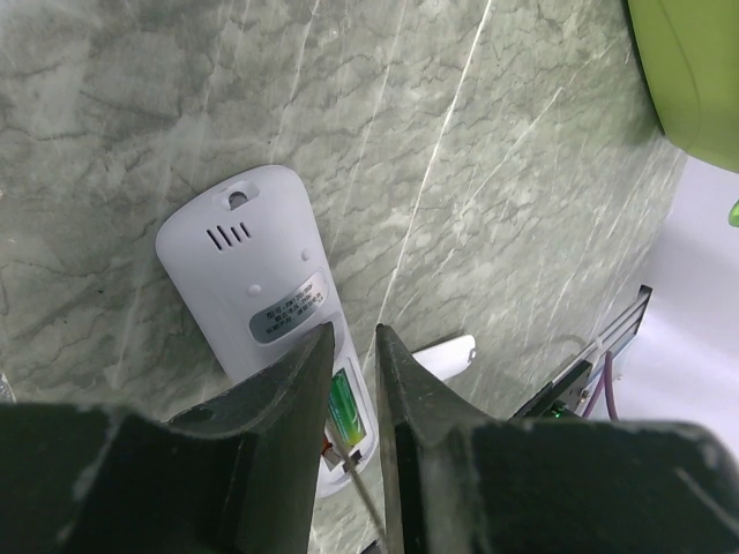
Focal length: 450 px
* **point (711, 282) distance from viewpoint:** 542mm
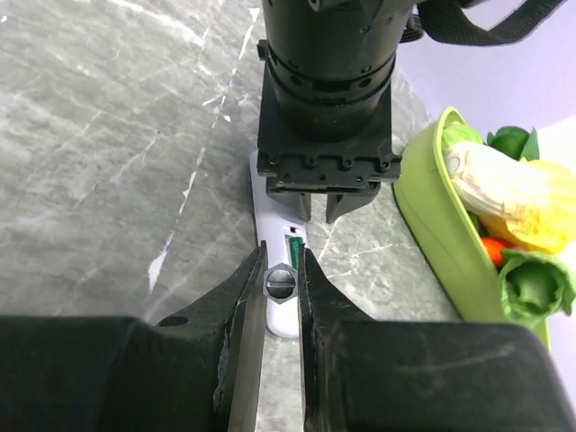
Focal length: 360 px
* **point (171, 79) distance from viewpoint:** 253mm
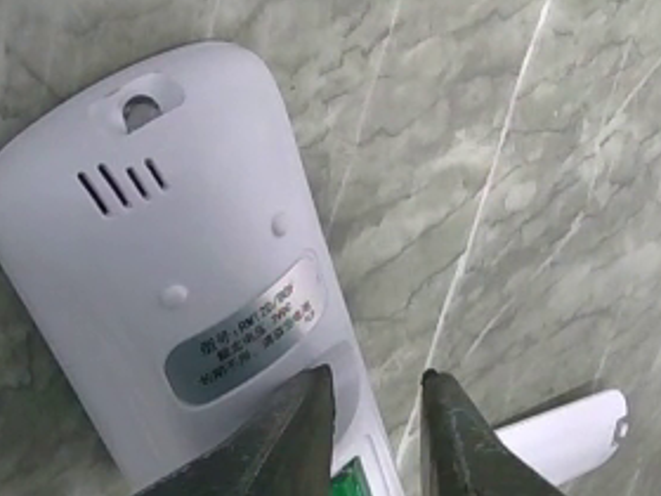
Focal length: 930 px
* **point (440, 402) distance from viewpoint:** 126mm
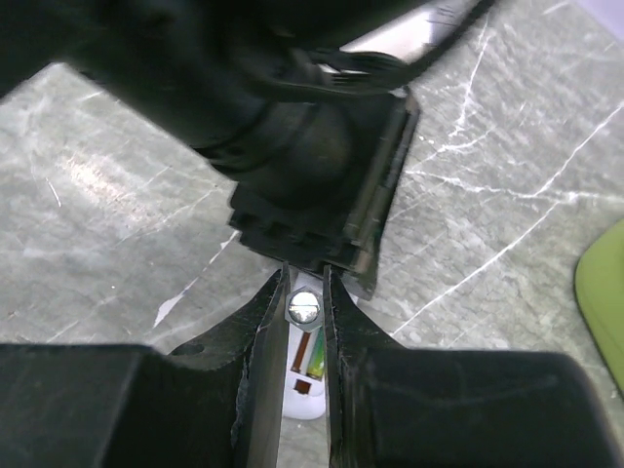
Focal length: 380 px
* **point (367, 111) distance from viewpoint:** 172mm
